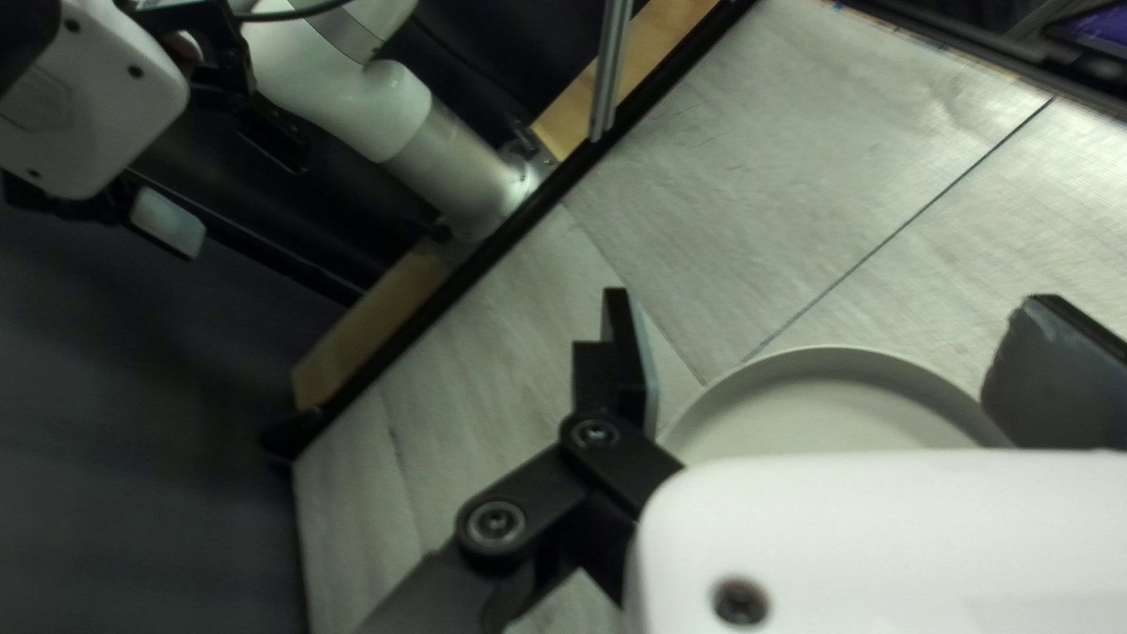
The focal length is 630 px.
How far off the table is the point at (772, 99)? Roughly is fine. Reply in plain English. It's 0 inches up.
